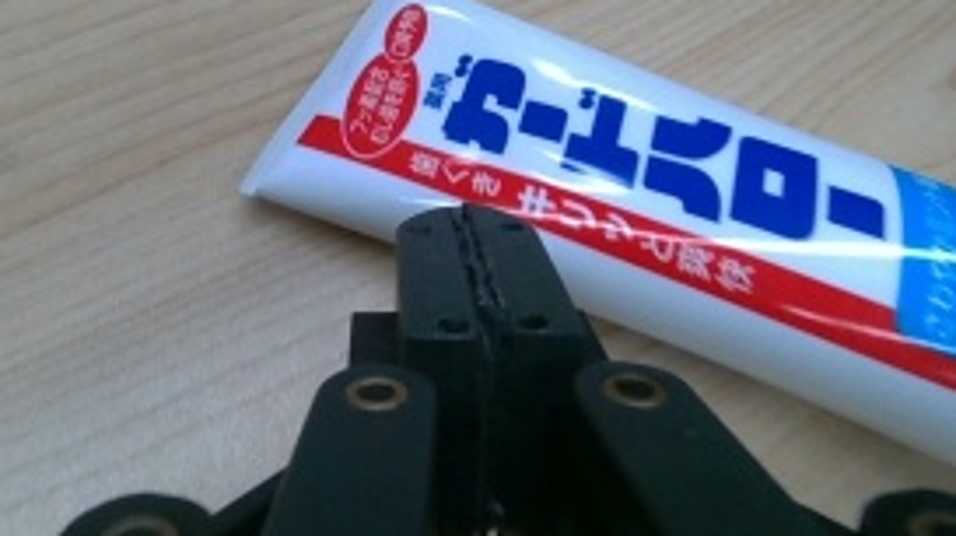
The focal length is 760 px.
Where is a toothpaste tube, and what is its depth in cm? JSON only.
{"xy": [905, 303], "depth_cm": 12.1}
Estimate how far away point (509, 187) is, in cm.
13.1
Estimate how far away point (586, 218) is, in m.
0.130
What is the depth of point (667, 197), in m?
0.130
